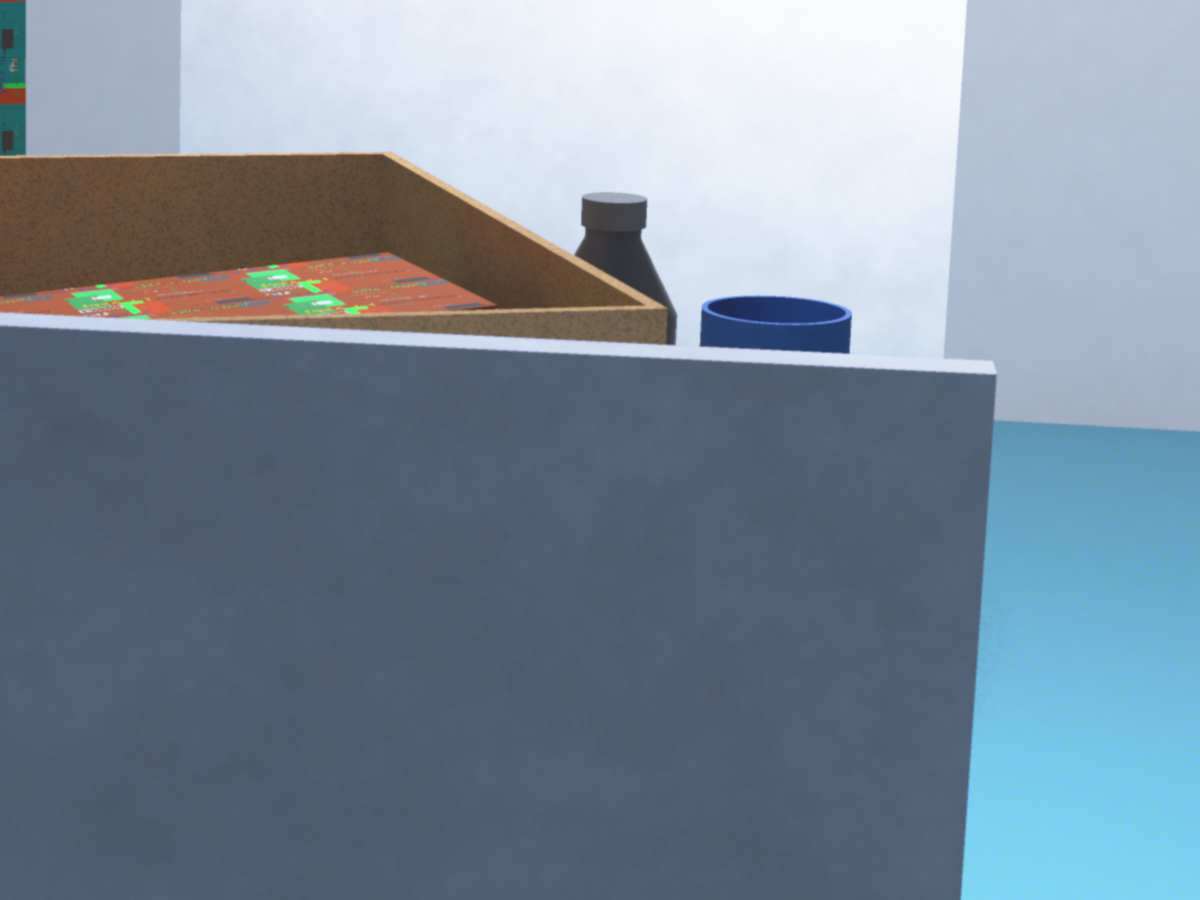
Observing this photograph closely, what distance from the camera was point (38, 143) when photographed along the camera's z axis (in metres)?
5.093

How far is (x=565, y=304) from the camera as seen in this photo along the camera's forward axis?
1.404m

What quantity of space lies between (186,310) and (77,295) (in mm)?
79

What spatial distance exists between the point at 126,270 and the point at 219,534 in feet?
1.903

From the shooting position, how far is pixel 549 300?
1424 mm

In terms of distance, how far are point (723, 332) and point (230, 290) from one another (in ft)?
1.112

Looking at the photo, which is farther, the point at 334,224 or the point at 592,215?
the point at 334,224

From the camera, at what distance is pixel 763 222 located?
3059 mm

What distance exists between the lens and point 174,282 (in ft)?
4.905

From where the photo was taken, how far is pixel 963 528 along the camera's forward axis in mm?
1066

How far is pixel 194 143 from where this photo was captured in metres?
3.069

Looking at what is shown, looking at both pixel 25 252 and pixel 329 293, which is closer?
pixel 329 293

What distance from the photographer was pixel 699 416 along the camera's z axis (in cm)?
106.2

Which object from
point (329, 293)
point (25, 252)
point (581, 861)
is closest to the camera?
point (581, 861)

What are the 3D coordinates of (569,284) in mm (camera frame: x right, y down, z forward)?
(-13, -68, 1398)

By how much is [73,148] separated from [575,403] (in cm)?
412.7

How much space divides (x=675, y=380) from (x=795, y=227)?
201.3 centimetres

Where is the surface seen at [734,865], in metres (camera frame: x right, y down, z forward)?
(0.044, 0.135, 1.096)

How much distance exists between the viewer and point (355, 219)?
1668mm

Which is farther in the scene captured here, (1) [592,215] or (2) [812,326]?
(2) [812,326]

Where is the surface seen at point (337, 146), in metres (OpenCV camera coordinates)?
(-0.238, -0.275, 3.063)

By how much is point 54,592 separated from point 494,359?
6.39 inches

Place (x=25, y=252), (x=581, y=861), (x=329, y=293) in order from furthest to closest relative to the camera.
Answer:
(x=25, y=252), (x=329, y=293), (x=581, y=861)
